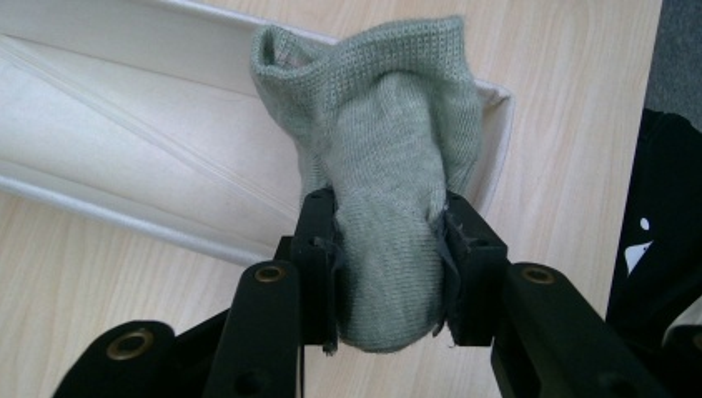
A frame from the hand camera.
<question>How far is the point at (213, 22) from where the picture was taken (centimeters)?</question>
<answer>Somewhere near 18.2 cm.</answer>
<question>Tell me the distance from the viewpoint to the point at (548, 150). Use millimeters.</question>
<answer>About 252 mm from the camera.</answer>
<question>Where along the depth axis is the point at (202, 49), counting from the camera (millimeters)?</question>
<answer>About 217 mm.</answer>
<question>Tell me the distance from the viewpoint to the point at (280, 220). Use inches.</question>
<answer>Looks like 9.7 in.</answer>
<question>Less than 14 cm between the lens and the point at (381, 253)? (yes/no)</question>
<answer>yes</answer>
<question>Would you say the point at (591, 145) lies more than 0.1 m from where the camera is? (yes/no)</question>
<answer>yes</answer>
